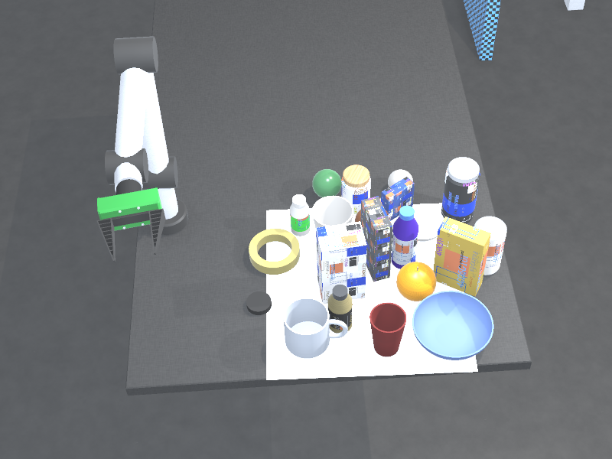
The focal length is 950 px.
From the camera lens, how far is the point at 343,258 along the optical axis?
187.6cm

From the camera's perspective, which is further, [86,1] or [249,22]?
[86,1]

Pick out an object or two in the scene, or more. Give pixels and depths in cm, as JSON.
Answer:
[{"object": "box", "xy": [398, 196], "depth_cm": 207.7}, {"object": "jar", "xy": [356, 185], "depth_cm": 206.3}]

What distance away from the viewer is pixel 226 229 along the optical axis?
212.1cm

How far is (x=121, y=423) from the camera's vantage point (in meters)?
2.756

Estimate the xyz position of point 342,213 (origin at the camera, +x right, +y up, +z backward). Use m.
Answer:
(0.078, 0.035, -2.048)

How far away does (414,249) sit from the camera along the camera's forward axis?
1.991 meters

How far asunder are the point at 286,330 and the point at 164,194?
16.53 inches

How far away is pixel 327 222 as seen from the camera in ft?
6.801

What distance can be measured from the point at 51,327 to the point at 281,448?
843mm

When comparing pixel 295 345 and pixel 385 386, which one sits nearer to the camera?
pixel 295 345

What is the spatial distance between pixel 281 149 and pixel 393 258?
0.433 meters

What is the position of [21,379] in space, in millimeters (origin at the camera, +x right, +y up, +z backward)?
(-855, -451, -2862)

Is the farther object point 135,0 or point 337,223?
point 135,0

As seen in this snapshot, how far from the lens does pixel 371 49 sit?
2.510 metres

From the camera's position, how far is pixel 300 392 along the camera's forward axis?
2806 millimetres

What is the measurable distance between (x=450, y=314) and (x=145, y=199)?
664 millimetres

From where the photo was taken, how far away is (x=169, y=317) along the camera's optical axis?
77.53 inches
